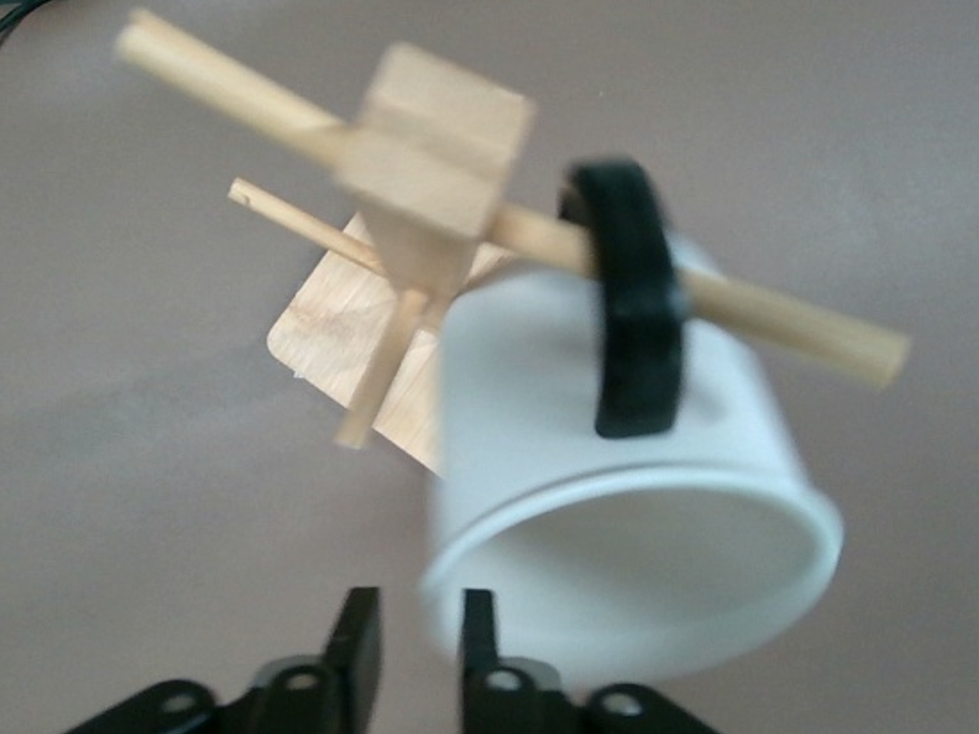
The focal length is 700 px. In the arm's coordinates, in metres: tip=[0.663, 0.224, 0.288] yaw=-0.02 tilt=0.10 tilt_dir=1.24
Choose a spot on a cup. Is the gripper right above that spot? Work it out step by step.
Cup: at (645, 557)
Where the gripper would land: (433, 489)
Error right in the picture ≈ 0.065 m
Error up in the picture ≈ 0.013 m, ignoring height (the point only appears below the landing spot because of the viewpoint)
Picture right, in the arm's axes = (cos(yaw), sin(yaw)) = (cos(-0.02), sin(-0.02)) = (1.000, -0.020)
Picture up, in the arm's axes = (-sin(yaw), cos(yaw)) = (0.020, 1.000)
Move = error right × picture right + error up × picture up = 0.065 × (1.000, -0.020) + 0.013 × (0.020, 1.000) = (0.065, 0.012) m
Goal = tip + move = (0.663, 0.224) + (0.065, 0.012) = (0.728, 0.236) m
Length of the move = √(0.065² + 0.012²) = 0.066 m
Lined up (within 0.02 m)? 0.066 ≥ 0.02, so no
